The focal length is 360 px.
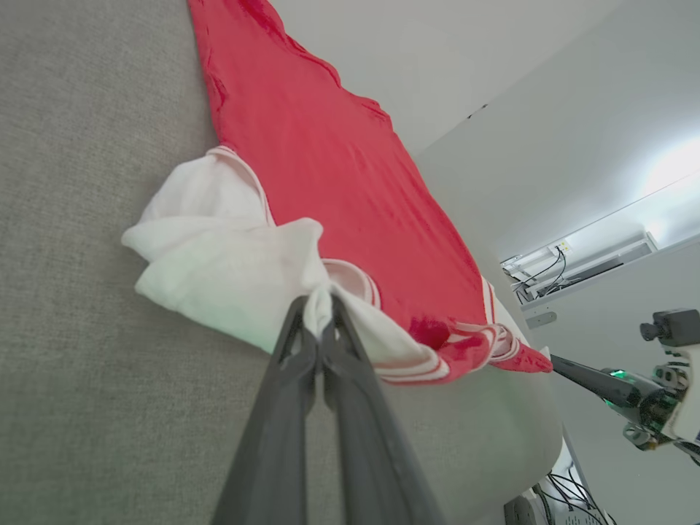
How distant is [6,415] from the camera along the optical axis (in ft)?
0.357

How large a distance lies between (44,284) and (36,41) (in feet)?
0.428

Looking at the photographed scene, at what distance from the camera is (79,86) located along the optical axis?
16.5cm

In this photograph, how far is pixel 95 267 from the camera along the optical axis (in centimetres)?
14.2

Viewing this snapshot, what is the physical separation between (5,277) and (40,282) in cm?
1.1

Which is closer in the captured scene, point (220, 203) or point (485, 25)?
point (220, 203)

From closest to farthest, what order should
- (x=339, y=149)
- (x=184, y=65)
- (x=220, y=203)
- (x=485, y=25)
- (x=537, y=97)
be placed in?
(x=220, y=203) < (x=184, y=65) < (x=339, y=149) < (x=485, y=25) < (x=537, y=97)

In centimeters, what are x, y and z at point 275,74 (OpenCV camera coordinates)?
(-6.7, -17.0, 31.5)

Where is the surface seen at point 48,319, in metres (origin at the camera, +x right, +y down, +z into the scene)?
(-0.113, 0.022, 0.125)

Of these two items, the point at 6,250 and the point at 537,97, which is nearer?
the point at 6,250

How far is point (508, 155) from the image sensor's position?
37.93 inches

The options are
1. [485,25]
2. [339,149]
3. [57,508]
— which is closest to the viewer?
[57,508]

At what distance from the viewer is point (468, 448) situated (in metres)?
0.306

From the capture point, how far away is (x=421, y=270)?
34.2cm

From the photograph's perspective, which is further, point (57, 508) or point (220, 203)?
point (220, 203)

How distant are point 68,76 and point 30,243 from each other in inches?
3.76

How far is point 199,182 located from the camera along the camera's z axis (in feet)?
0.523

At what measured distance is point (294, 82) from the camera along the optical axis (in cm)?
33.5

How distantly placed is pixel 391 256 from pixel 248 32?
0.806 feet

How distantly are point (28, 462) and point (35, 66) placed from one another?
0.569 feet

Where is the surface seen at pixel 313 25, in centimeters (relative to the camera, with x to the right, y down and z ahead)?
(-5.4, -35.9, 52.9)

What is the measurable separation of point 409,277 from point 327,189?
0.352ft

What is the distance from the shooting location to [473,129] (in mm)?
840
